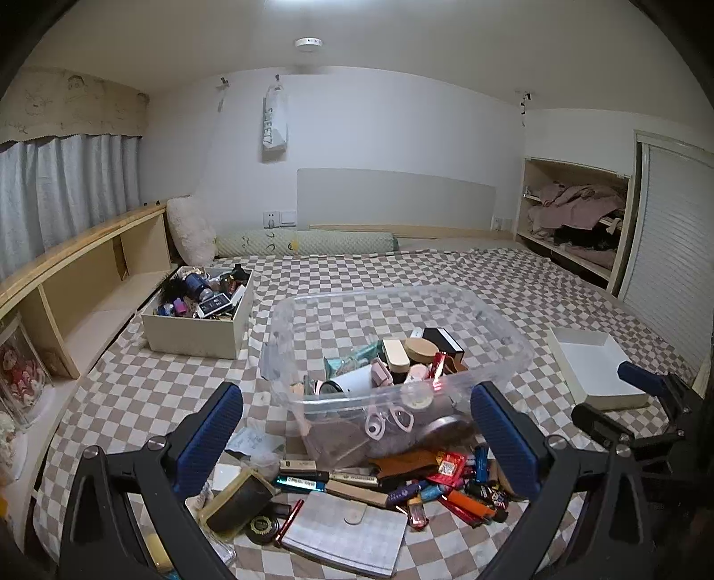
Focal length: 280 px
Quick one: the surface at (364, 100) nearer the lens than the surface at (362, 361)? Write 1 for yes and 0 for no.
0

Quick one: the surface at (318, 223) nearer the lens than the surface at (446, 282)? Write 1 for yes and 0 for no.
0

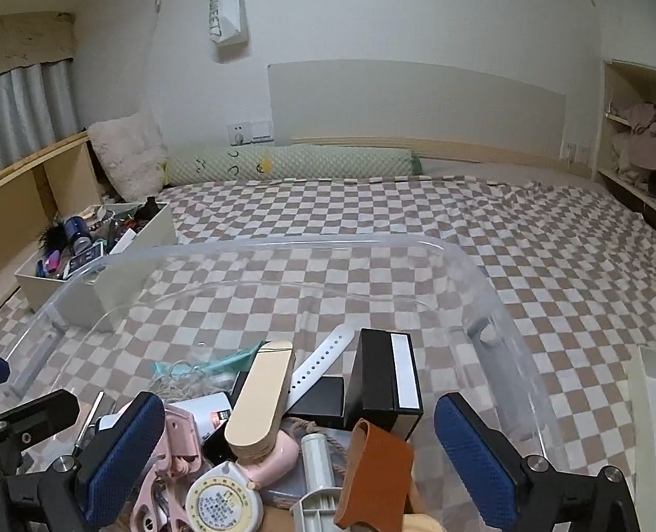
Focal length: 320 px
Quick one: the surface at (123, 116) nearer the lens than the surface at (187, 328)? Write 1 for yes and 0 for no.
0

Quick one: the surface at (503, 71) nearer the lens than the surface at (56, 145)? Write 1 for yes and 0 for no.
0

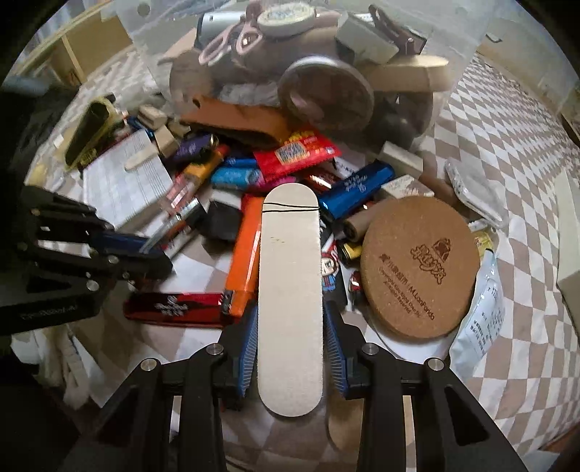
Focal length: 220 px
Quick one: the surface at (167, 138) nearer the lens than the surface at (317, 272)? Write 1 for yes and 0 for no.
0

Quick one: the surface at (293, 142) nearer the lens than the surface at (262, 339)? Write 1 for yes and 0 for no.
0

